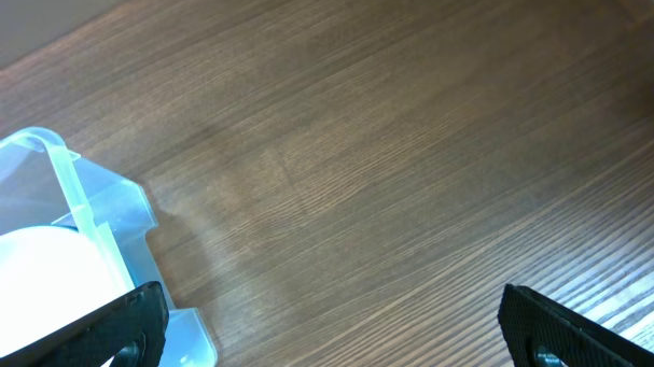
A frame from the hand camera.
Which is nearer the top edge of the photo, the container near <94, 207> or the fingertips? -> the container near <94, 207>
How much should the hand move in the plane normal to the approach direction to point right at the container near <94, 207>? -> 20.9cm left and 7.6cm down
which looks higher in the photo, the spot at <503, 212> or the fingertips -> the spot at <503, 212>
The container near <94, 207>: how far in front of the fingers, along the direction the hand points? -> 17.9cm
